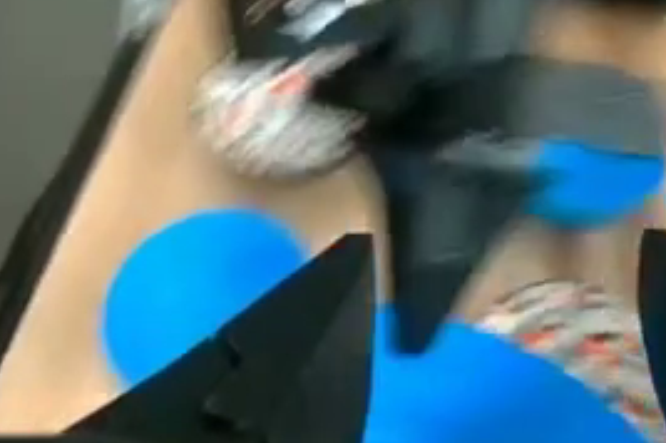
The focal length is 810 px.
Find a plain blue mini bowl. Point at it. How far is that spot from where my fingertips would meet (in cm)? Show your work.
Where the fingertips would meet: at (518, 267), depth ≈ 10.9 cm
Plain blue mini bowl: at (222, 252), depth ≈ 49.7 cm
Forward = object depth - fingertip depth = 49.7 - 10.9 = 38.8 cm
Right of the fingertips ≈ -14.5 cm
Down from the fingertips ≈ 5.7 cm
Straight-line distance = √(forward² + right² + down²) = √(38.8² + (-14.5)² + 5.7²) = 41.8 cm
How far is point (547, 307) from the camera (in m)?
0.463
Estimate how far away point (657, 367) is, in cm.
9.5
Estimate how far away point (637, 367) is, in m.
0.468
